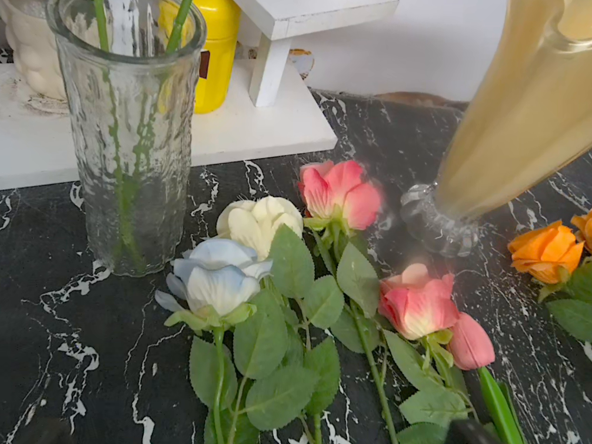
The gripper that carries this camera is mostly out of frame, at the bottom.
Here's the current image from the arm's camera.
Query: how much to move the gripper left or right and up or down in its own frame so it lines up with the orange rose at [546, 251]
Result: Shift 294 millimetres right and 125 millimetres down.
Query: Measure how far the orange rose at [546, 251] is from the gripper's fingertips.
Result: 429 millimetres in a straight line.
